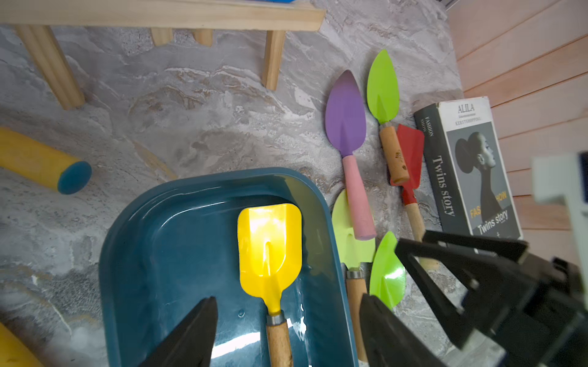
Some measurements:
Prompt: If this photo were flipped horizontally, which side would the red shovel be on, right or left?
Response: left

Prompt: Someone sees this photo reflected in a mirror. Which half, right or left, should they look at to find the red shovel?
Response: left

